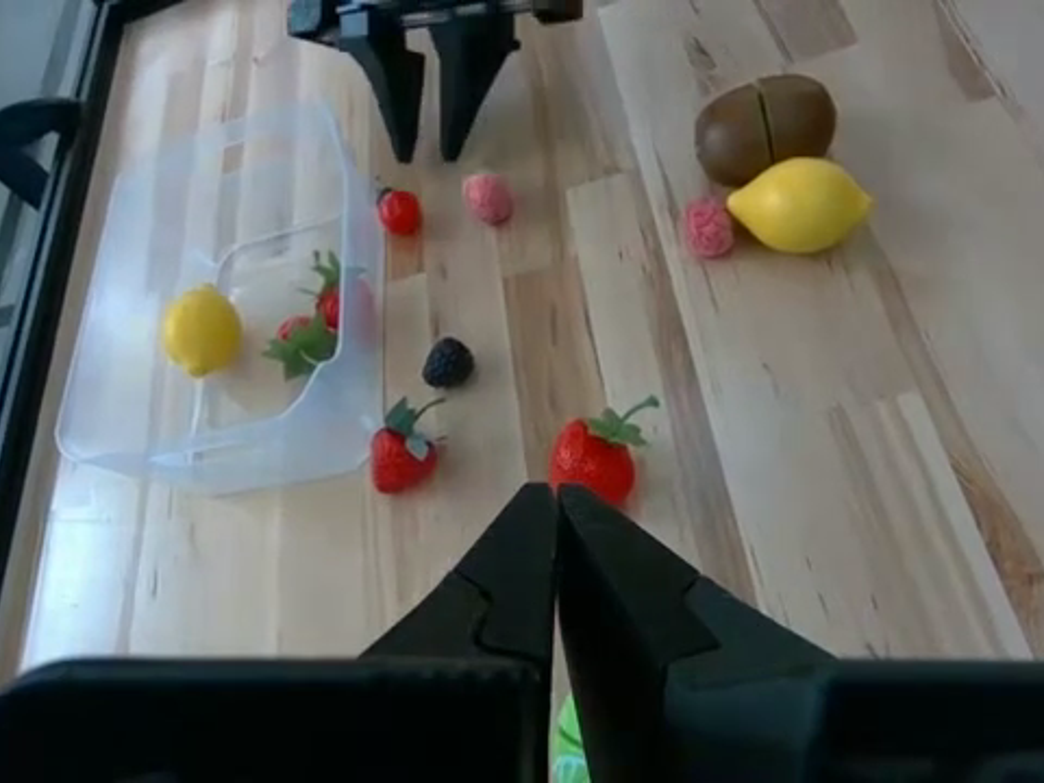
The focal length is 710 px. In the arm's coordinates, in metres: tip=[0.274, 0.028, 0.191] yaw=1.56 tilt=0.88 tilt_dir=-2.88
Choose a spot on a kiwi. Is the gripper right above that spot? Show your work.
Kiwi: at (764, 127)
Going straight down, the gripper lands at: (685, 668)
Offset right in the image ≈ 0.068 m
Offset up in the image ≈ 0.232 m
Image right, in the arm's axes = (cos(yaw), sin(yaw)) = (cos(1.56), sin(1.56)) = (0.011, 1.000)
Image up, in the arm's axes = (-sin(yaw), cos(yaw)) = (-1.000, 0.011)
Move = offset right * image right + offset up * image up = 0.068 * (0.011, 1.000) + 0.232 * (-1.000, 0.011) = (-0.231, 0.071) m
Goal = tip + move = (0.274, 0.028) + (-0.231, 0.071) = (0.043, 0.099) m
Length of the move = sqrt((-0.231)^2 + 0.071^2) = 0.242 m
Lined up (within 0.02 m)? 0.242 >= 0.02, so no
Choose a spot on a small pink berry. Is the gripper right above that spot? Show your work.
Small pink berry: at (705, 214)
Going straight down, the gripper lands at: (685, 668)
Offset right in the image ≈ 0.036 m
Offset up in the image ≈ 0.204 m
Image right, in the arm's axes = (cos(yaw), sin(yaw)) = (cos(1.56), sin(1.56)) = (0.011, 1.000)
Image up, in the arm's axes = (-sin(yaw), cos(yaw)) = (-1.000, 0.011)
Move = offset right * image right + offset up * image up = 0.036 * (0.011, 1.000) + 0.204 * (-1.000, 0.011) = (-0.204, 0.038) m
Goal = tip + move = (0.274, 0.028) + (-0.204, 0.038) = (0.070, 0.066) m
Length of the move = sqrt((-0.204)^2 + 0.038^2) = 0.208 m
Lined up (within 0.02 m)? 0.208 >= 0.02, so no
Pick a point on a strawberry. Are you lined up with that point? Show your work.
Strawberry: at (590, 460)
Going straight down, the gripper lands at: (685, 668)
Offset right in the image ≈ -0.027 m
Offset up in the image ≈ 0.080 m
Image right, in the arm's axes = (cos(yaw), sin(yaw)) = (cos(1.56), sin(1.56)) = (0.011, 1.000)
Image up, in the arm's axes = (-sin(yaw), cos(yaw)) = (-1.000, 0.011)
Move = offset right * image right + offset up * image up = -0.027 * (0.011, 1.000) + 0.080 * (-1.000, 0.011) = (-0.080, -0.026) m
Goal = tip + move = (0.274, 0.028) + (-0.080, -0.026) = (0.194, 0.002) m
Length of the move = sqrt((-0.080)^2 + (-0.026)^2) = 0.084 m
Lined up (within 0.02 m)? 0.084 >= 0.02, so no
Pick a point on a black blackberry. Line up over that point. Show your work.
Black blackberry: at (449, 362)
Going straight down, the gripper lands at: (685, 668)
Offset right in the image ≈ -0.096 m
Offset up in the image ≈ 0.144 m
Image right, in the arm's axes = (cos(yaw), sin(yaw)) = (cos(1.56), sin(1.56)) = (0.011, 1.000)
Image up, in the arm's axes = (-sin(yaw), cos(yaw)) = (-1.000, 0.011)
Move = offset right * image right + offset up * image up = -0.096 * (0.011, 1.000) + 0.144 * (-1.000, 0.011) = (-0.145, -0.094) m
Goal = tip + move = (0.274, 0.028) + (-0.145, -0.094) = (0.129, -0.066) m
Length of the move = sqrt((-0.145)^2 + (-0.094)^2) = 0.173 m
Lined up before moving (within 0.02 m)? 0.173 >= 0.02, so no
